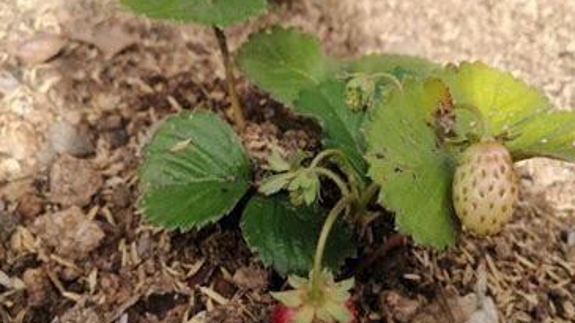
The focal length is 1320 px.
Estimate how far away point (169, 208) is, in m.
0.42
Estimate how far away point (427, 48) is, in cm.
57.3
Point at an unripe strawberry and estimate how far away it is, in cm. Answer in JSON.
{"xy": [485, 188], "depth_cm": 37.4}
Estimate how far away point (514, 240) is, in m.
0.49
